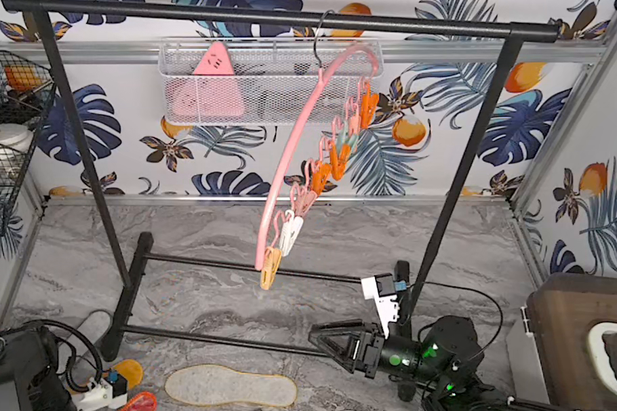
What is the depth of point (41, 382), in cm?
71.6
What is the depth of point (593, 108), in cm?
101.9
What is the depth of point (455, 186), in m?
0.718
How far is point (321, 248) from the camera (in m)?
1.153
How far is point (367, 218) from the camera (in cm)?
121.1
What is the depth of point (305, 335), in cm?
101.1
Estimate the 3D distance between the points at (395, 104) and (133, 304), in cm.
69.5
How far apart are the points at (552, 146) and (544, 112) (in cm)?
7.6
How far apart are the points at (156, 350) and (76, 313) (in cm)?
19.8
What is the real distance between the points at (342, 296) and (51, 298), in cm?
61.2
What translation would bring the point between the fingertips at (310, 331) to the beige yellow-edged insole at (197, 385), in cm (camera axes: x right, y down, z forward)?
-18.9, 12.3, 16.7
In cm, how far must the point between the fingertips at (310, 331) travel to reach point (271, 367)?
22.9
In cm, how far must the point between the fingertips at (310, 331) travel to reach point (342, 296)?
32.5
